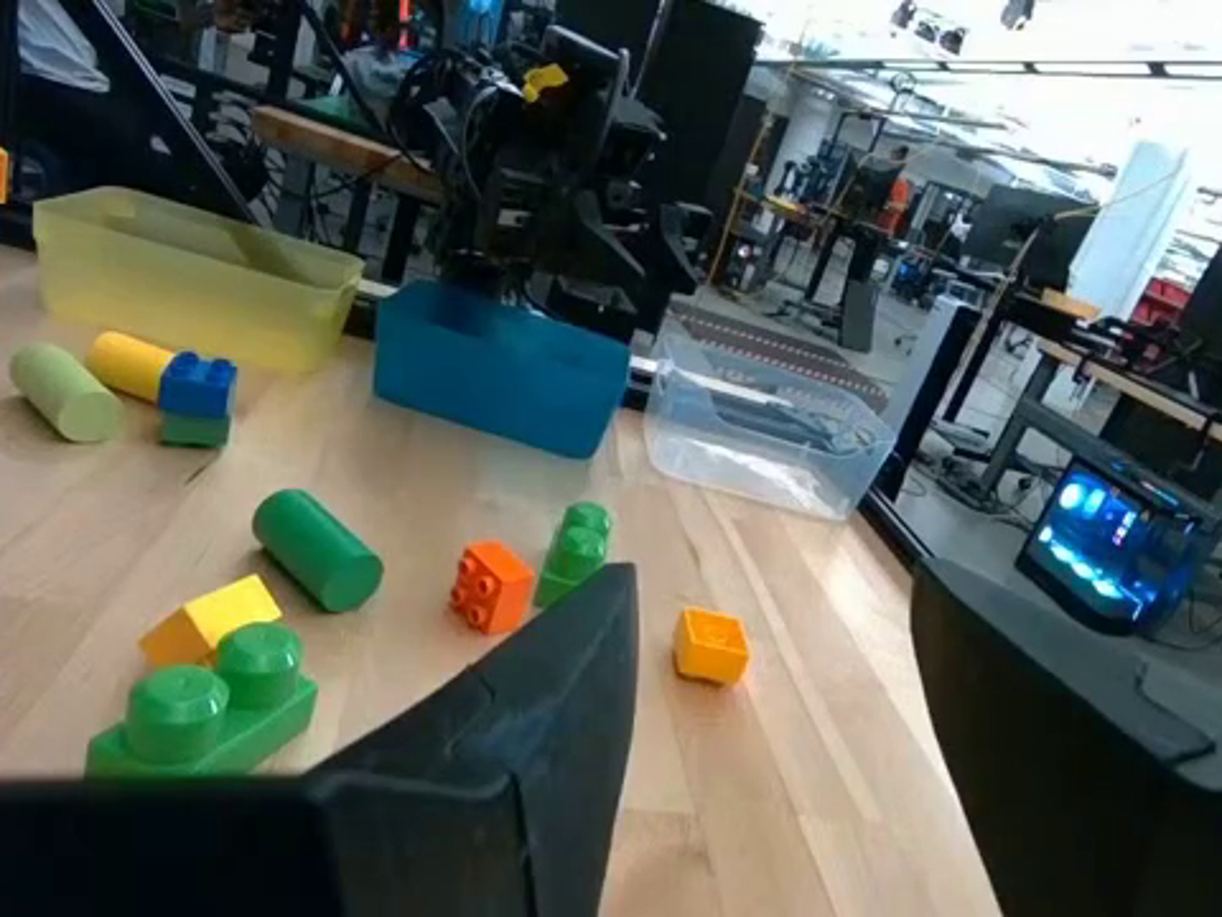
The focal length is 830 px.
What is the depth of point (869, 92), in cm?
492.0
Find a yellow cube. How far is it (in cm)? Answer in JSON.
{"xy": [182, 640], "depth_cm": 28.6}
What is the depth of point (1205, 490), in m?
3.313
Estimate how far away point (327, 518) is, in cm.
37.6
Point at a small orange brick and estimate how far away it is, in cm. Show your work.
Position in the image: (492, 587)
Opposite edges: (481, 629), (504, 545)
Size in pixels = sqrt((504 - 481)^2 + (629 - 545)^2) = 87 px
True size ≈ 4.0 cm
Distance = focal length * true size / size in pixels = 830 * 4.0 / 87 = 38.2 cm
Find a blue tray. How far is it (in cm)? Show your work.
Position in the image: (492, 368)
Opposite edges: (377, 329), (618, 405)
Size in pixels = sqrt((618 - 377)^2 + (405 - 329)^2) = 253 px
True size ≈ 17.6 cm
Distance = focal length * true size / size in pixels = 830 * 17.6 / 253 = 57.7 cm
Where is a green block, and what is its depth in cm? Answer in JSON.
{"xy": [210, 722], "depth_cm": 25.0}
